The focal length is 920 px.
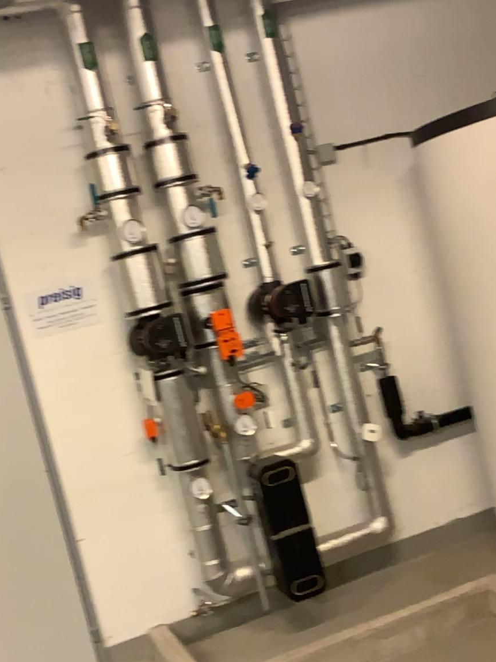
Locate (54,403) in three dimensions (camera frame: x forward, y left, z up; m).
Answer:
(3.92, 0.83, -0.31)

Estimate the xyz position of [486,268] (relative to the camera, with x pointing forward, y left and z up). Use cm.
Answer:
(370, -95, 25)

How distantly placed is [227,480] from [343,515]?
0.65 meters

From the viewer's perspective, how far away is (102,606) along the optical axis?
3.99m

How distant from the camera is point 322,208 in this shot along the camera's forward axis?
437 cm

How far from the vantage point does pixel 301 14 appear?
14.2 feet

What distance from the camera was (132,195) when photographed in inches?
155

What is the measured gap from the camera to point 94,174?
12.8 feet

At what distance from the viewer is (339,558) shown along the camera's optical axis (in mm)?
4449

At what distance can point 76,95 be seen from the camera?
13.0ft

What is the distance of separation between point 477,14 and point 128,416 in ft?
8.52

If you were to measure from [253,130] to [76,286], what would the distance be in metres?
1.09

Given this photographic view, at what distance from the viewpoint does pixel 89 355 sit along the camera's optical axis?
3.99 meters

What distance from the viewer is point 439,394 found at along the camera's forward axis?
15.2 feet

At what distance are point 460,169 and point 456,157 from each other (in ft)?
0.20

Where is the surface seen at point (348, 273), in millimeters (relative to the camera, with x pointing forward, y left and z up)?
(4378, -474, 272)
